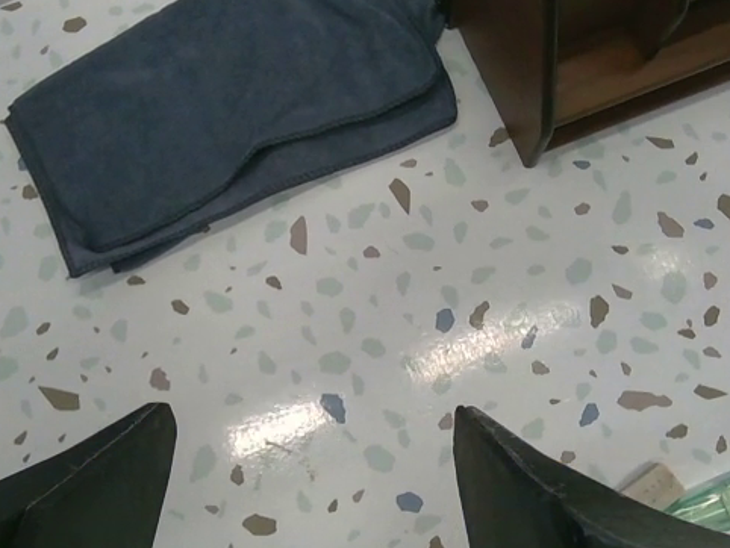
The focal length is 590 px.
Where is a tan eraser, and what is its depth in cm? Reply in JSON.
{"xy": [656, 488], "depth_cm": 33.3}
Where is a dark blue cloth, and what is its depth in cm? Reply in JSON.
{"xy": [293, 71], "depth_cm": 41.2}
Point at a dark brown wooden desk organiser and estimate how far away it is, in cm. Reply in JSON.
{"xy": [585, 41], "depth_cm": 35.9}
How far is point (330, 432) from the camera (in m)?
0.370
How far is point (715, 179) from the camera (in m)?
0.381
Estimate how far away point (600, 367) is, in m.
0.362
